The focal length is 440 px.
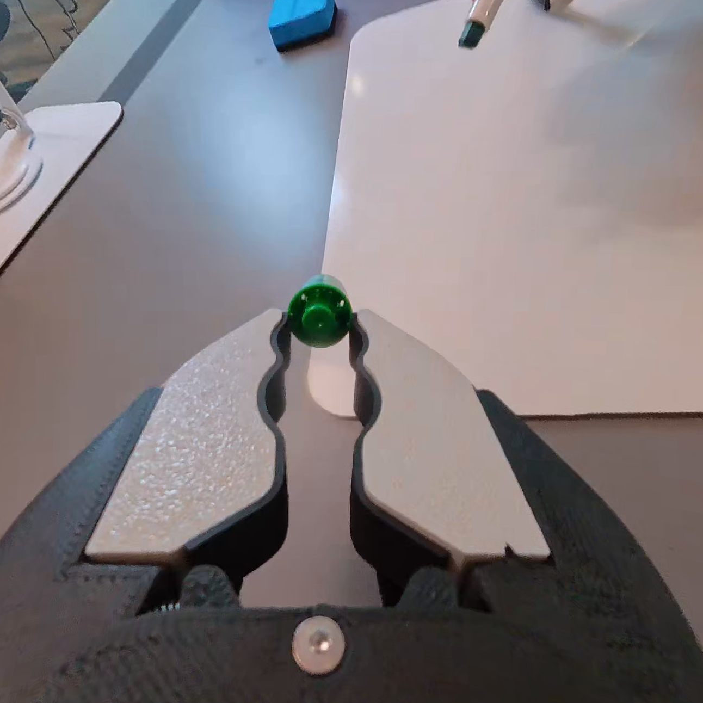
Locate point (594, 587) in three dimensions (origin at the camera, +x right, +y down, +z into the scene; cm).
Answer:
(3.2, 3.2, 6.3)

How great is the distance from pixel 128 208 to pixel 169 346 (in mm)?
144

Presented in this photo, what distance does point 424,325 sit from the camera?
0.204m

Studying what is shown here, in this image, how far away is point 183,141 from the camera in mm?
336

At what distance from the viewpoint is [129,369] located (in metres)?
0.240

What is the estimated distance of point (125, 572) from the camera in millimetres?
59

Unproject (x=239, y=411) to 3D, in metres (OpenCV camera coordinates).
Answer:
(-0.023, 0.012, 0.087)

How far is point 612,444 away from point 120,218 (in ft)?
1.085

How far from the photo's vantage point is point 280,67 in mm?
349

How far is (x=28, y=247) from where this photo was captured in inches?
12.85

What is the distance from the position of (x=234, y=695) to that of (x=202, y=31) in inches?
21.25

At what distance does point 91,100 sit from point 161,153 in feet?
0.558

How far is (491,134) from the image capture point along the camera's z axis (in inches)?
9.83

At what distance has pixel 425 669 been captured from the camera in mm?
49

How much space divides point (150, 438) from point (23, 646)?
1.37 inches

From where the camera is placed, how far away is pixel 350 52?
32.8 centimetres

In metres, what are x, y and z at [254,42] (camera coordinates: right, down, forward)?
(-0.091, -0.279, 0.382)
